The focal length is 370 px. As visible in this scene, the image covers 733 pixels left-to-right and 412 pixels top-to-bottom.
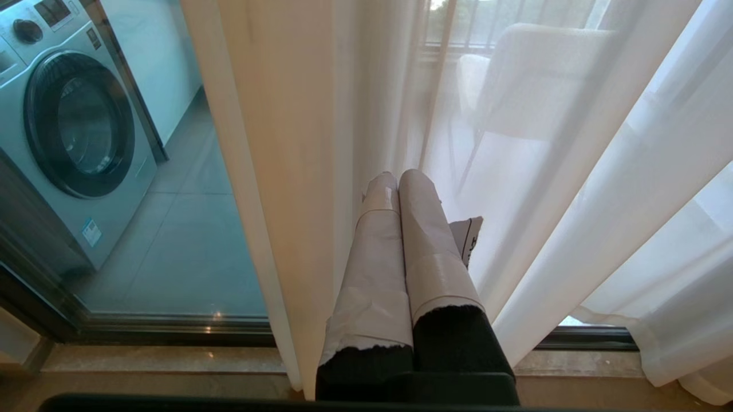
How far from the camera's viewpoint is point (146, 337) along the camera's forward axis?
35.88 inches

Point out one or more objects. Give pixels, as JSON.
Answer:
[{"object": "hem", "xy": [655, 366]}]
